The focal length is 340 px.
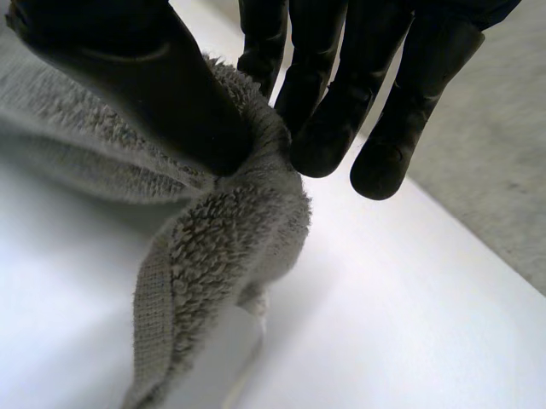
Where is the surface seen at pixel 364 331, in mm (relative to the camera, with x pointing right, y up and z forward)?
(89, -121, 314)

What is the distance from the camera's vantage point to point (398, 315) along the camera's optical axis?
13.91 inches

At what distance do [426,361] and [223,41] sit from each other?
26.83 inches

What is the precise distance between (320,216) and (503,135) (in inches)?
15.00

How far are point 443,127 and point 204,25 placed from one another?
0.538 meters

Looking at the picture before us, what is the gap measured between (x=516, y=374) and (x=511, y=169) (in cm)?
34.4

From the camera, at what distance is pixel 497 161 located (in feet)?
1.880

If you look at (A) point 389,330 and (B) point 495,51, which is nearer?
(A) point 389,330

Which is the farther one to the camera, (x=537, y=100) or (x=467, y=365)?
(x=537, y=100)

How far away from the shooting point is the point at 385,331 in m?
0.327

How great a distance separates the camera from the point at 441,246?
52.1 cm

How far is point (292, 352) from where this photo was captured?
0.262 metres

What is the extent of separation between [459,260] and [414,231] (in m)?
0.085

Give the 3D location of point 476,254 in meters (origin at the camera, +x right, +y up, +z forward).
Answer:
(0.351, -0.089, 0.566)

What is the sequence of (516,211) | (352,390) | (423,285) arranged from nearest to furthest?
1. (352,390)
2. (423,285)
3. (516,211)

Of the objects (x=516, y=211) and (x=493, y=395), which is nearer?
(x=493, y=395)

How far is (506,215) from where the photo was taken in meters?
0.586

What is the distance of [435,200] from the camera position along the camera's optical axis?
2.120 ft

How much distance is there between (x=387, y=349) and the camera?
31.0cm

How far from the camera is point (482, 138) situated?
577 mm

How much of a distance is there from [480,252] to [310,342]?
45.4cm

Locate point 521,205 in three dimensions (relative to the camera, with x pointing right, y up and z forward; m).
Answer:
(0.431, -0.007, 0.570)

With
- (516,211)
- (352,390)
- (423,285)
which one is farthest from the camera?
(516,211)
